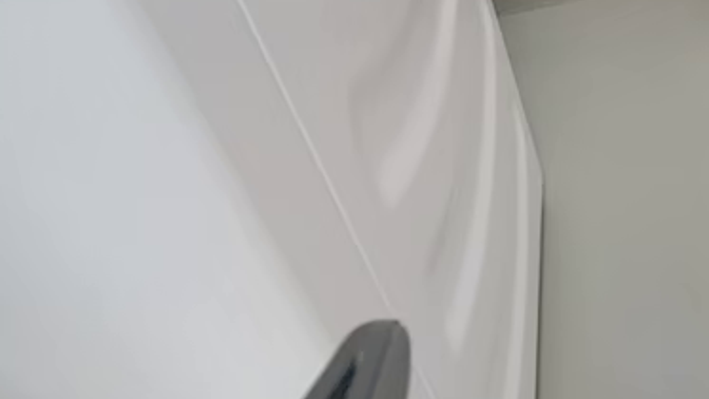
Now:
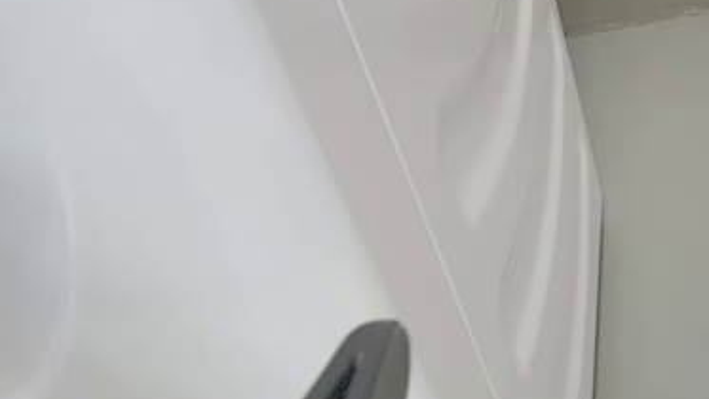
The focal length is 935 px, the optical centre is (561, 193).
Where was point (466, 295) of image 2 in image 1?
[388, 276]
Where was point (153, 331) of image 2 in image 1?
[52, 326]
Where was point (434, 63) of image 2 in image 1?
[344, 39]
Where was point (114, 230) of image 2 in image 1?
[1, 223]
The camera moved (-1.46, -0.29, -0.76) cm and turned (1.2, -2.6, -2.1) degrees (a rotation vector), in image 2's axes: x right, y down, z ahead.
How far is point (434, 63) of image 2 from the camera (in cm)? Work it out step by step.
Same point in image 1: (344, 39)
Lens distortion: small
Without the rotation = (344, 39) rotated by (-1.2, 2.6, 2.1) degrees = (394, 53)
Shift in x = 394 - 434 = -40 px
Pixels from centre = 394 - 561 = -167 px
Depth = (focal length * move right - pixels from centre * move ahead) / shift = (935 * (-1.46) - (-167) * (-0.76)) / (-40) = (-1365.1 - 126.92) / (-40) = -1492.02 / (-40) = 37.3 cm
